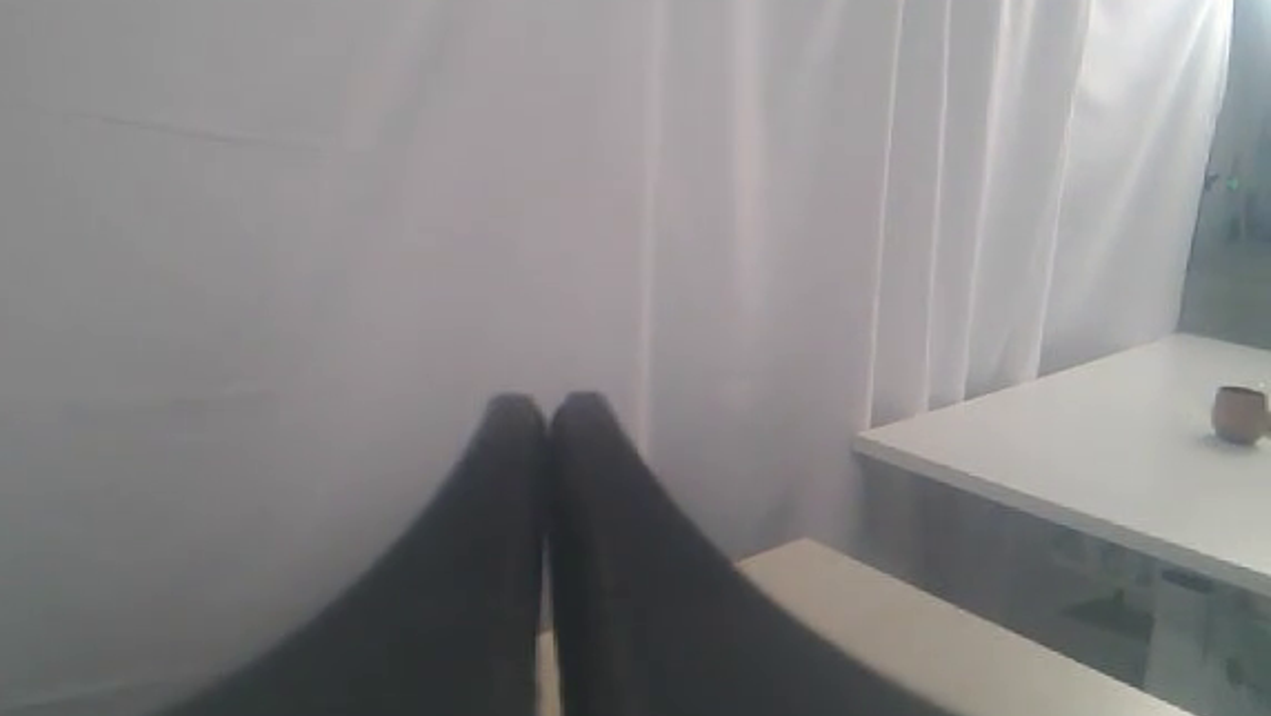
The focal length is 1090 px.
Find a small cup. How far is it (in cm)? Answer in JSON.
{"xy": [1238, 414], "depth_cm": 160.6}
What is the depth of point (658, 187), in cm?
123.1
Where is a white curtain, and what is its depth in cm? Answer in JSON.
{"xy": [405, 52], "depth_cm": 99.1}
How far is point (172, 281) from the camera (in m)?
0.91
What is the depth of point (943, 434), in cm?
154.6
